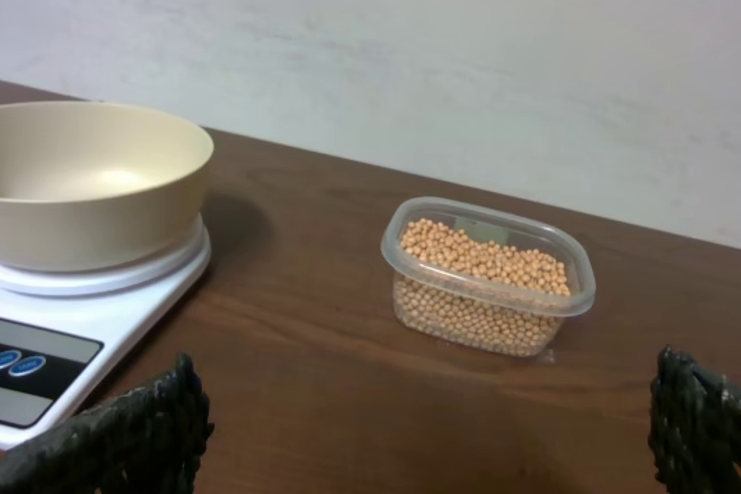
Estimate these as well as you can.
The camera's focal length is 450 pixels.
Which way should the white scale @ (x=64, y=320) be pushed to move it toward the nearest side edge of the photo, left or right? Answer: left
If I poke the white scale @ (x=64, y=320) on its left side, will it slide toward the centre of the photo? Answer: yes
